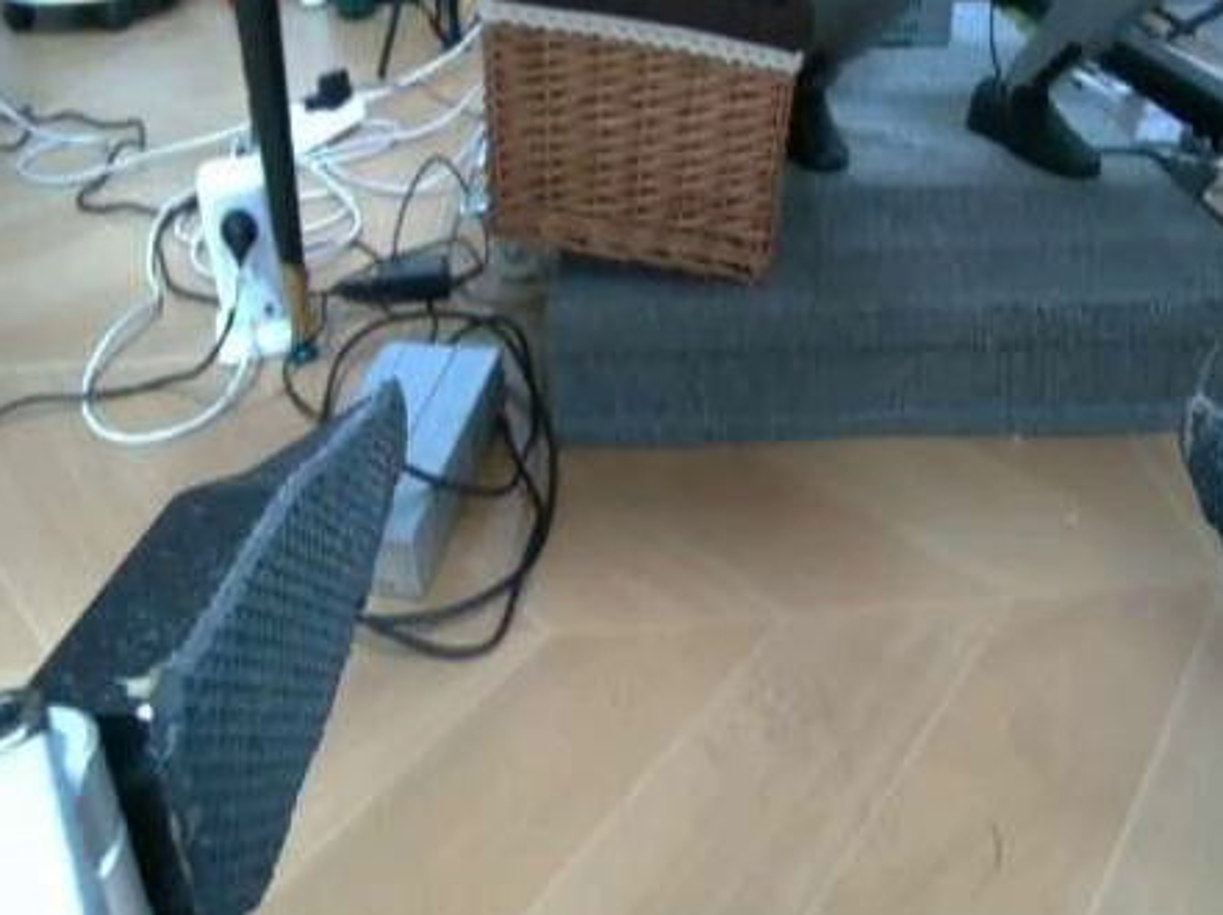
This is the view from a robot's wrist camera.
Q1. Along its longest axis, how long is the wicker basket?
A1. 284mm.

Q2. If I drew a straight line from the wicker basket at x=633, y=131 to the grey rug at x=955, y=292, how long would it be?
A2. 349mm.

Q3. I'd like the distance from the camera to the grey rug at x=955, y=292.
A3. 918mm.

